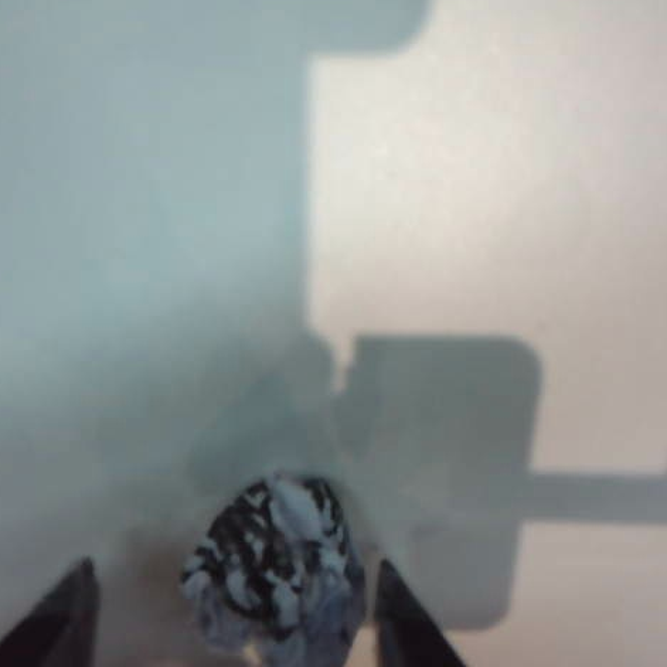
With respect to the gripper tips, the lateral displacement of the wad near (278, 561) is 0.6 cm right.
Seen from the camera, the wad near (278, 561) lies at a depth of 10.1 cm.
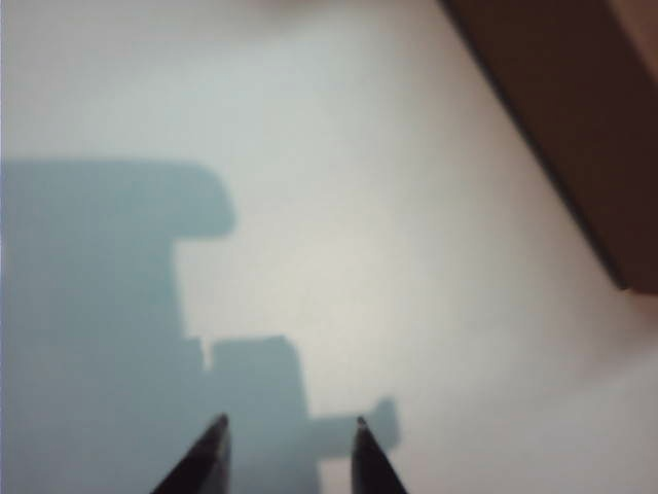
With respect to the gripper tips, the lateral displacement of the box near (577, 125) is 9.3 cm right.
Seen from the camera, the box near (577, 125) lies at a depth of 16.6 cm.
